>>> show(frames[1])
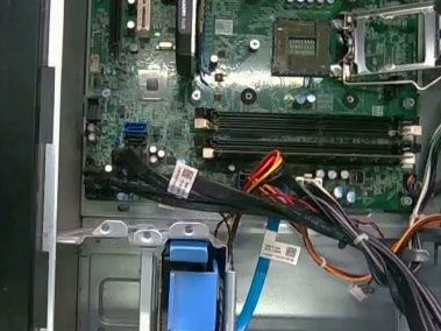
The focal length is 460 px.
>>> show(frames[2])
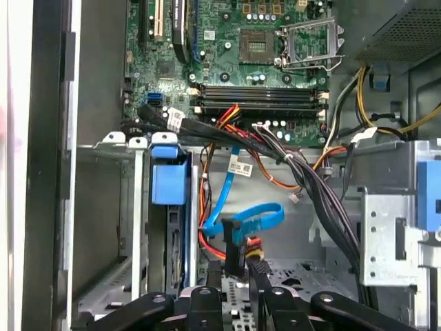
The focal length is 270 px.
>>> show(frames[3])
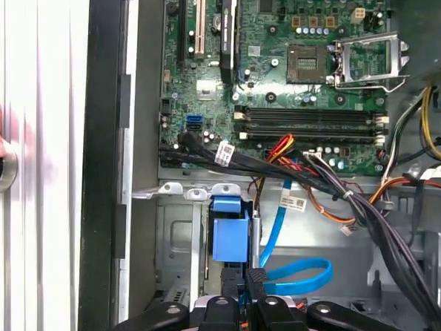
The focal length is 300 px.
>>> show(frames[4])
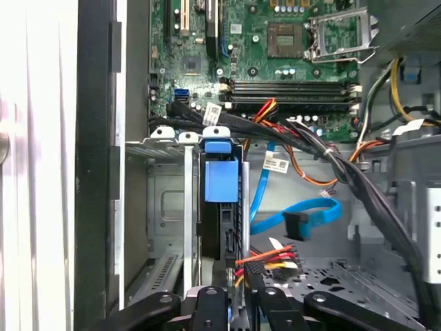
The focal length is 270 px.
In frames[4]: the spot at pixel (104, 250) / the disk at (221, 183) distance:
7.9 centimetres
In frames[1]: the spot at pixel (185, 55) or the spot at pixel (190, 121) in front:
the spot at pixel (185, 55)
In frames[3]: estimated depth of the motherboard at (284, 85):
32.0 centimetres
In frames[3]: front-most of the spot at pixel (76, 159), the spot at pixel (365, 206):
the spot at pixel (365, 206)
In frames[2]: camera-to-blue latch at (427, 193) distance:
17.3 centimetres
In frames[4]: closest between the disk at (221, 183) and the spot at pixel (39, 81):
the disk at (221, 183)
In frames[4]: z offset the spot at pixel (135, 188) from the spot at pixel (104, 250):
11.3 centimetres
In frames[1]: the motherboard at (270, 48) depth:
35.5 centimetres
